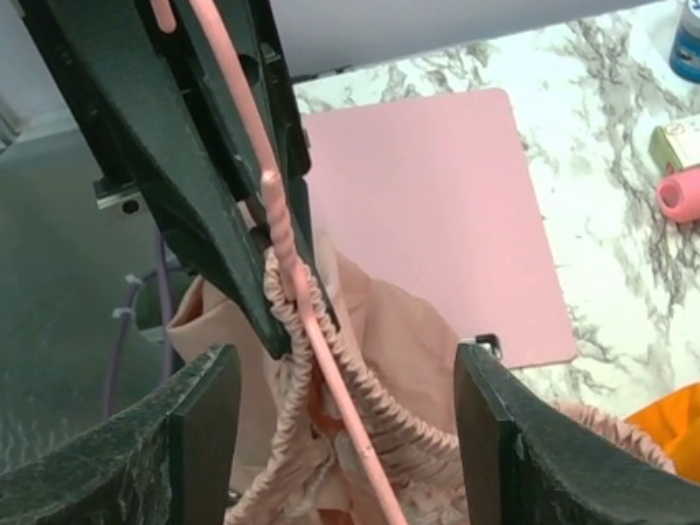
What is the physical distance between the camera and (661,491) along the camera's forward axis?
0.236 feet

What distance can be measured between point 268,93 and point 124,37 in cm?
4.4

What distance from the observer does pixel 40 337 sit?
0.635m

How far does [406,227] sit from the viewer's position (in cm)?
64.7

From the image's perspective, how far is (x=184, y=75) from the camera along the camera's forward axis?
206 millimetres

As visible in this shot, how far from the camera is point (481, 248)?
62.2 cm

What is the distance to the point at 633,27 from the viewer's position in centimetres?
75.2

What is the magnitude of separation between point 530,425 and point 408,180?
590mm

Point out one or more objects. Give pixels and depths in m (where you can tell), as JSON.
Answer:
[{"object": "pink mat", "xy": [433, 213], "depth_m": 0.651}, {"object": "hanger", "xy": [288, 264]}, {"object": "tabletop", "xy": [681, 314], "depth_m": 0.561}]

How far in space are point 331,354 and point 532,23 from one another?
72.2cm

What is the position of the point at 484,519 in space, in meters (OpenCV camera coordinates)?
(0.020, 0.038, 0.106)

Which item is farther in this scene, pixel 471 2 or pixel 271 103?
pixel 471 2

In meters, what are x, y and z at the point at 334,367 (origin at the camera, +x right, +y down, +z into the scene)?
(-0.004, 0.028, 0.193)

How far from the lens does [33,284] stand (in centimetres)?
66.9

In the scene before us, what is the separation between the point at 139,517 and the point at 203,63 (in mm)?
146

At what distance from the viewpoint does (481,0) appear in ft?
2.557

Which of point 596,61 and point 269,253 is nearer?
point 269,253

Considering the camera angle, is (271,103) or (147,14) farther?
(271,103)
